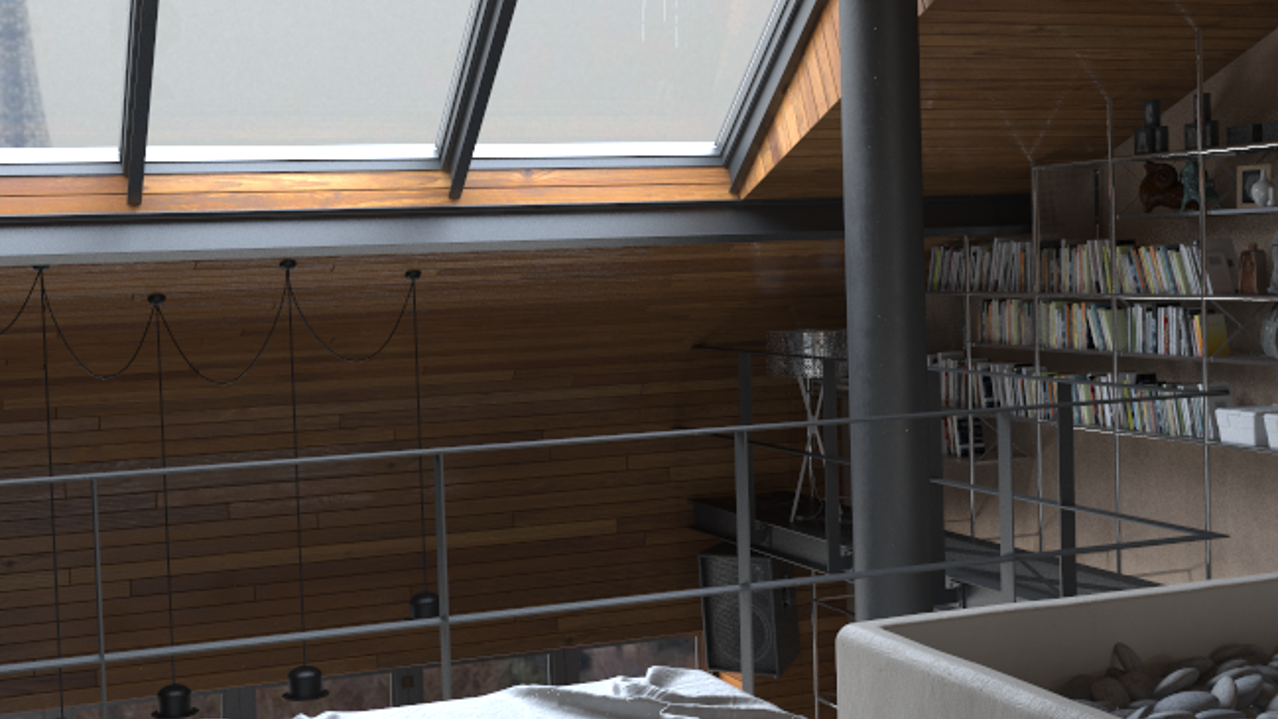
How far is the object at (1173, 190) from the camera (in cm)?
727.6
